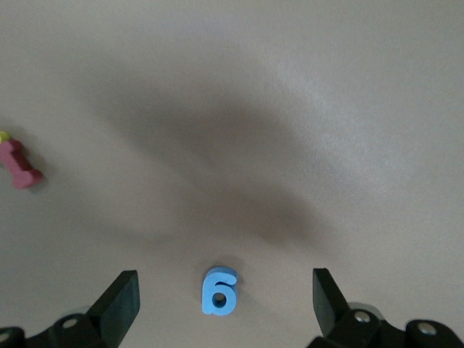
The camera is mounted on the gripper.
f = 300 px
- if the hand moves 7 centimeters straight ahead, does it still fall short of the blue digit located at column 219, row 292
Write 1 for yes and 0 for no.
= 0
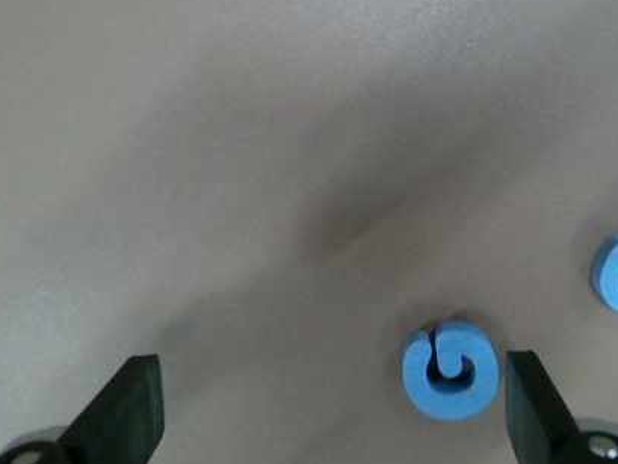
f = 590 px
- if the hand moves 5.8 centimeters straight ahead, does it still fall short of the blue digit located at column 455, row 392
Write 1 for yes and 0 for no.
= 0
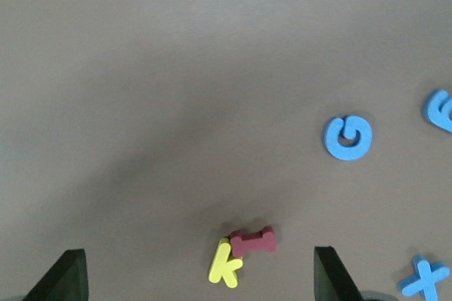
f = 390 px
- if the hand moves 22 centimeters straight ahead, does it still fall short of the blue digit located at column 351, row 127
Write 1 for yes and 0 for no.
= 0
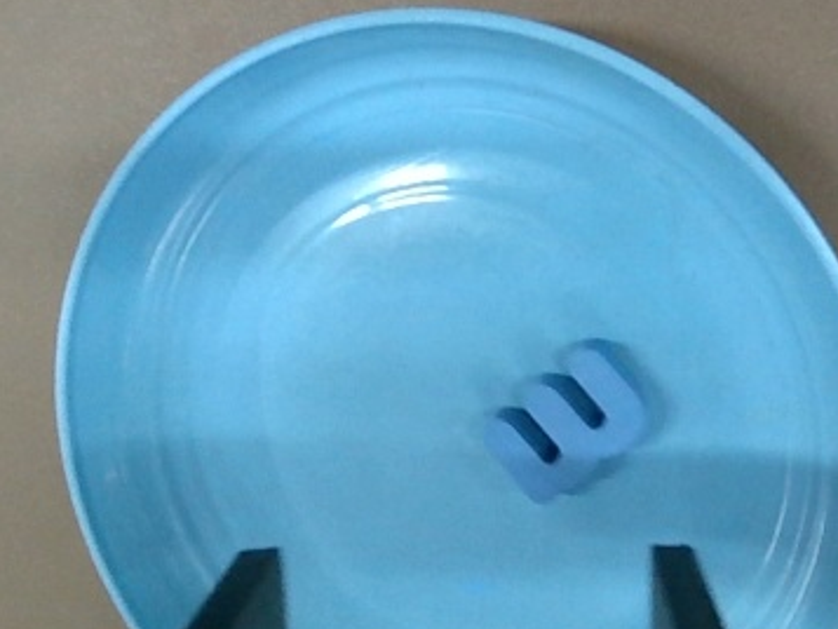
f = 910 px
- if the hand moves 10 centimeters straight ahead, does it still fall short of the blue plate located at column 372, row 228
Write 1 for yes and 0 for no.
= 0
